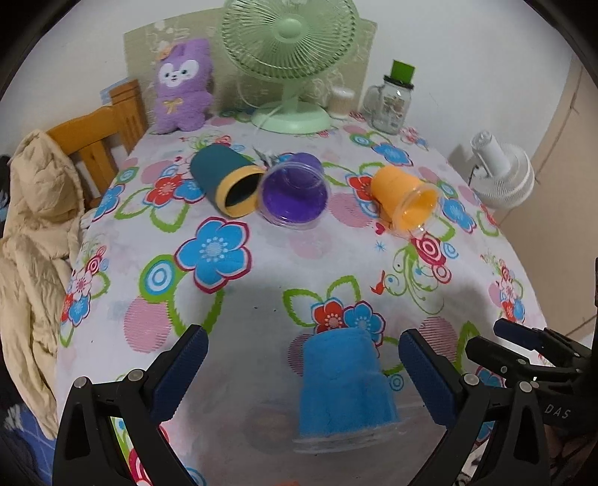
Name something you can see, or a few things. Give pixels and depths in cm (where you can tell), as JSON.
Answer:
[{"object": "blue cup", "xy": [346, 385], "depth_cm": 12.0}, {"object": "purple plush toy", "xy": [181, 88], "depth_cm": 31.4}, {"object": "glass jar", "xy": [391, 101]}, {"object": "white fan", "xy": [501, 172]}, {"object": "purple cup", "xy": [295, 193], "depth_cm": 29.1}, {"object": "small white container", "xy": [340, 101], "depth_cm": 43.6}]

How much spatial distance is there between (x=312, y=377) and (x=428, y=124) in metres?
0.805

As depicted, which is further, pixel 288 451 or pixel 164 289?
pixel 164 289

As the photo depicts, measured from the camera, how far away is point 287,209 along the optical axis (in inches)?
10.53

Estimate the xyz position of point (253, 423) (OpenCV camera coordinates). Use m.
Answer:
(-0.038, 0.129, 0.147)

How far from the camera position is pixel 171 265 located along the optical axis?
21.7 centimetres

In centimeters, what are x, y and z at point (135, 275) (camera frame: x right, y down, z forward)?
(-18.3, 1.6, 20.5)

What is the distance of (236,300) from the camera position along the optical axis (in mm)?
206

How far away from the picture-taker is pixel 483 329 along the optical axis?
0.206 metres

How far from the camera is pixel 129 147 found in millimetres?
411

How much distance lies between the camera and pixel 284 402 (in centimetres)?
16.0

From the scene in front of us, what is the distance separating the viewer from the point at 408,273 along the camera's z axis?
0.789 feet

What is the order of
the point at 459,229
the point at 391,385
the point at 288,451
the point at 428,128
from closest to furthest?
the point at 288,451, the point at 391,385, the point at 459,229, the point at 428,128

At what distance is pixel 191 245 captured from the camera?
0.234 metres

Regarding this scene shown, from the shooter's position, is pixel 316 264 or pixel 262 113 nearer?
pixel 316 264

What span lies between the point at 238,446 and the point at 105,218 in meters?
0.336

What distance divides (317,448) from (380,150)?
0.471m

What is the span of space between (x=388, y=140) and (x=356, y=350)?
1.533 feet
